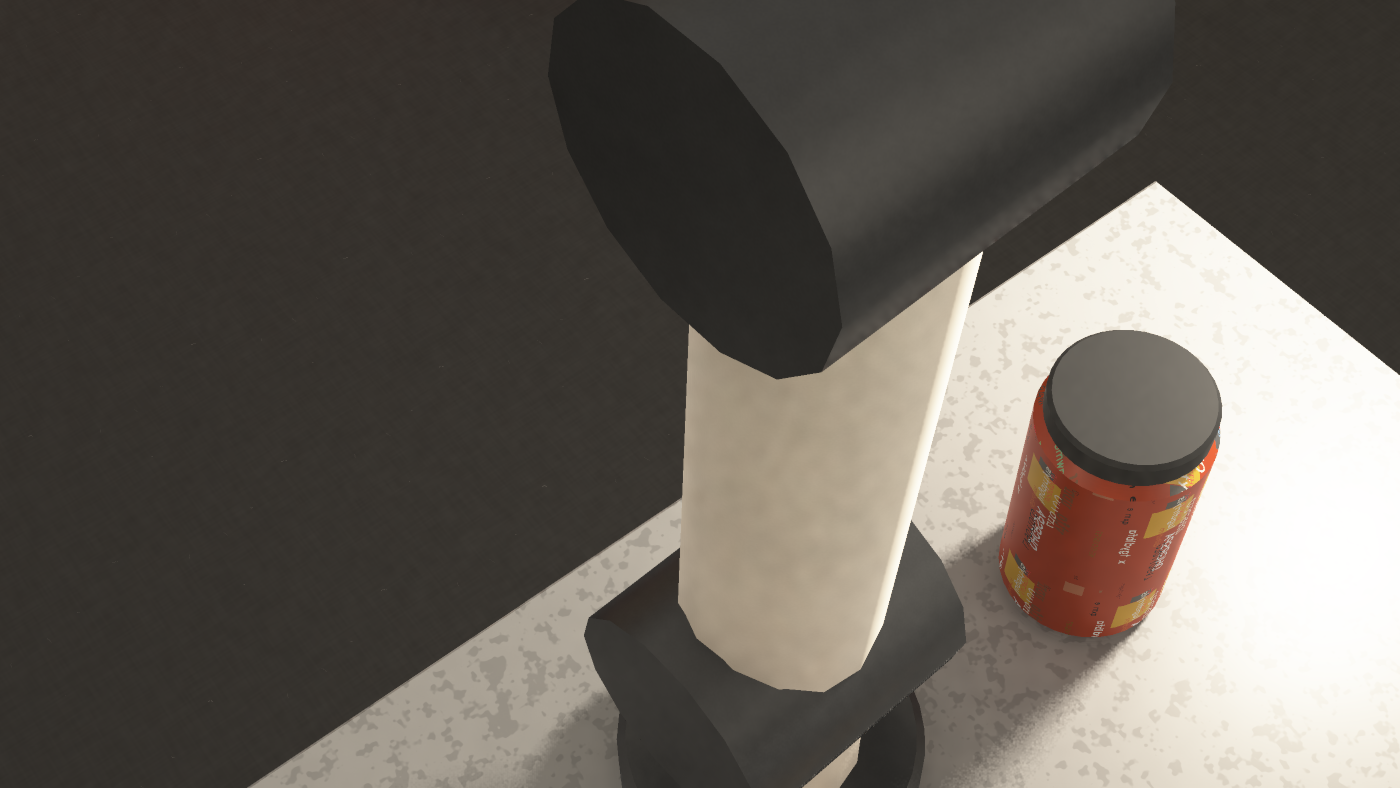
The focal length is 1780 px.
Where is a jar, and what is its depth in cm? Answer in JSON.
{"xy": [1108, 481], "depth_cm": 74.8}
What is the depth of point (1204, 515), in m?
0.892
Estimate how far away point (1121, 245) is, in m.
0.994
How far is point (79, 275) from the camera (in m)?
2.083
